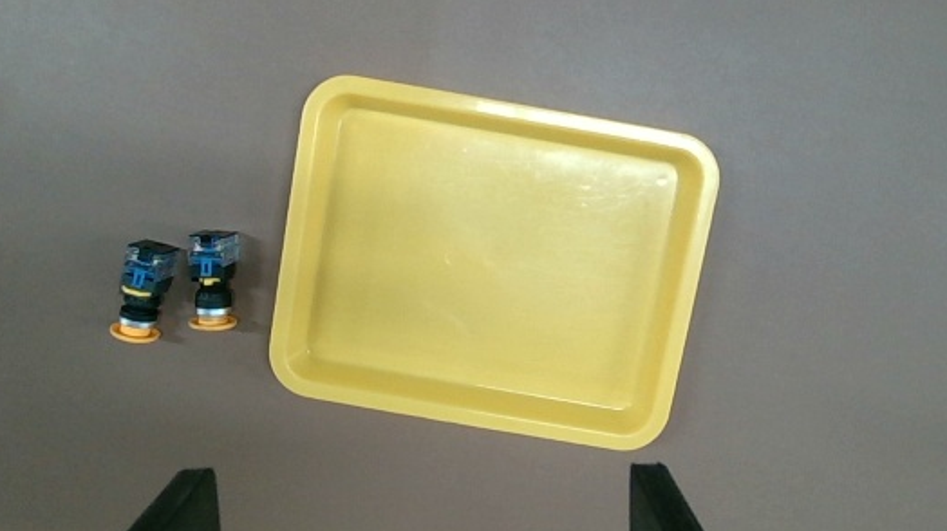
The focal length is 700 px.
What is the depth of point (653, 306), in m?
0.587
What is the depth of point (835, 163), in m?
0.570
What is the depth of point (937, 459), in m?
0.595
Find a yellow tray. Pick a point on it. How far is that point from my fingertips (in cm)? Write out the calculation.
Where the fingertips would meet: pixel (424, 477), depth ≈ 16.4 cm
Yellow tray: pixel (492, 257), depth ≈ 58.5 cm
Ahead = object depth - fingertip depth = 58.5 - 16.4 = 42.1 cm
Right of the fingertips ≈ 2.9 cm
Down from the fingertips ≈ -3.1 cm
Distance = sqrt(ahead^2 + right^2 + down^2) = sqrt(42.1^2 + 2.9^2 + (-3.1)^2) = 42.3 cm
